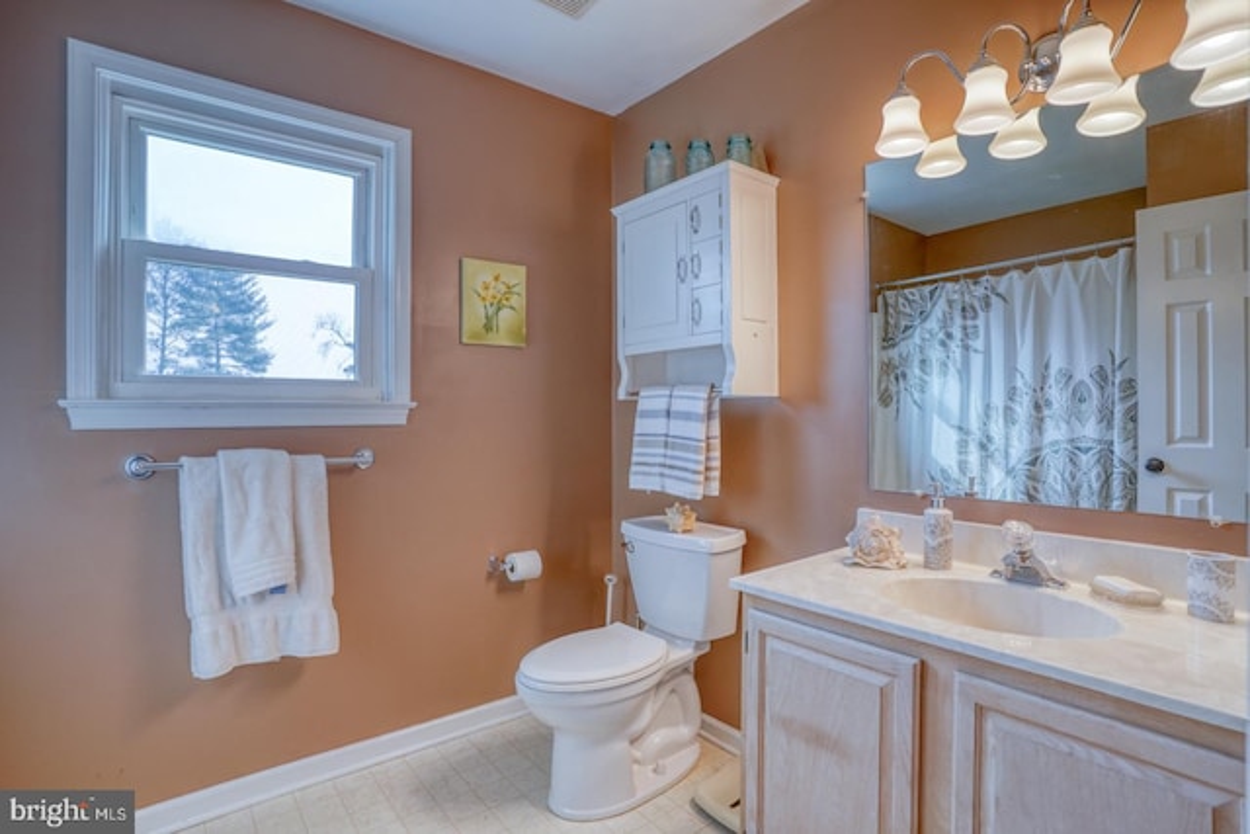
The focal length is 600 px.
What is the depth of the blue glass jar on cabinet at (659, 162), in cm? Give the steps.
Edges: (657, 139), (657, 189)
Real span ≈ 18.1 cm
Apparent span = 189 - 139 = 50 px
Depth = focal length * real span / apparent span = 600 * 18.1 / 50 = 217.2 cm
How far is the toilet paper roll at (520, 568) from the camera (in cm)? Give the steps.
Edges: (501, 566), (543, 566)
Real span ≈ 15.8 cm
Apparent span = 543 - 501 = 42 px
Depth = focal length * real span / apparent span = 600 * 15.8 / 42 = 225.7 cm
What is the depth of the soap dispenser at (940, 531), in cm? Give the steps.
Edges: (938, 482), (938, 570)
Real span ≈ 22.0 cm
Apparent span = 570 - 482 = 88 px
Depth = focal length * real span / apparent span = 600 * 22.0 / 88 = 150.0 cm
